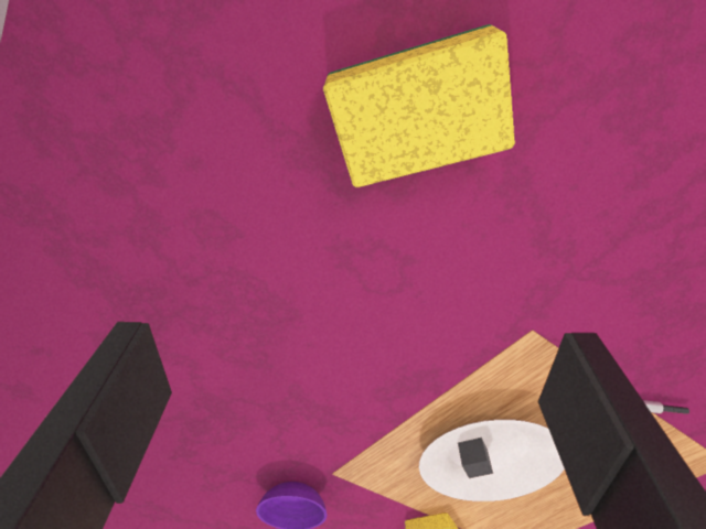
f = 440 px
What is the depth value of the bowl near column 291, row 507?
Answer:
The estimated depth of the bowl near column 291, row 507 from the camera is 0.557 m.
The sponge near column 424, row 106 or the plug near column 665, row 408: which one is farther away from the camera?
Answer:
Seen from the camera, of the sponge near column 424, row 106 and the plug near column 665, row 408 the further one is the plug.
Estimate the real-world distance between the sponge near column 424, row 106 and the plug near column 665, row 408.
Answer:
The real-world distance between the sponge near column 424, row 106 and the plug near column 665, row 408 is approximately 0.395 m.
